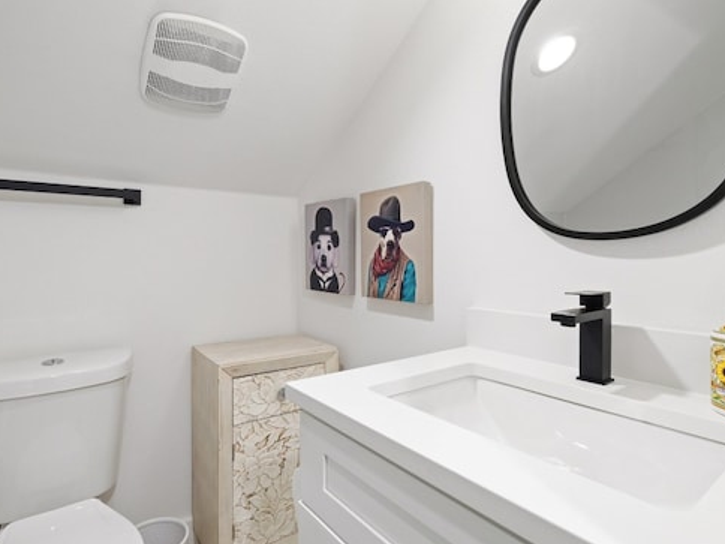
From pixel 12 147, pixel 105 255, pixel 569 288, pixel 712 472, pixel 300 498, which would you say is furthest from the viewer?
pixel 105 255

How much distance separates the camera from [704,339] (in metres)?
0.71

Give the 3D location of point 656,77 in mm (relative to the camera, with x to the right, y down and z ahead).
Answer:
(525, -352, 774)

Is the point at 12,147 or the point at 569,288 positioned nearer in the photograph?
the point at 569,288

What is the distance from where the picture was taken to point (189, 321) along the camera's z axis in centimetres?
145

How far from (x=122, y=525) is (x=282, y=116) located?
125 cm

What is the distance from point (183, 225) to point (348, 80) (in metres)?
0.77

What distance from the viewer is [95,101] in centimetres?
106

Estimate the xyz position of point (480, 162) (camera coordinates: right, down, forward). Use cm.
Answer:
(29, -27, 104)

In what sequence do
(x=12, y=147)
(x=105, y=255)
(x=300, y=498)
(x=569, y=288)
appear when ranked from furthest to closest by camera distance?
(x=105, y=255) → (x=12, y=147) → (x=569, y=288) → (x=300, y=498)

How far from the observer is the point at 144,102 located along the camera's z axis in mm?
1111

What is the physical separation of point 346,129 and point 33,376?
1214 mm

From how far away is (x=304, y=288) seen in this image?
1681mm

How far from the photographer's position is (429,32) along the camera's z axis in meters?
1.16

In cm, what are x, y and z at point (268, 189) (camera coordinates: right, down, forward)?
(-39, -34, 161)

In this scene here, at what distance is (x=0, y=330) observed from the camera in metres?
1.10

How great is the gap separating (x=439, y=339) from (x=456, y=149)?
20.3 inches

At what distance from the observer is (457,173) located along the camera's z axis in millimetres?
1084

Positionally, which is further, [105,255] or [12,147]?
[105,255]

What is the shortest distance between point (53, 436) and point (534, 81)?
150cm

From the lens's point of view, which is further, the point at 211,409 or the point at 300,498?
the point at 211,409

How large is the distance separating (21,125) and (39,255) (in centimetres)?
38

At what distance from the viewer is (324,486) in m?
0.65
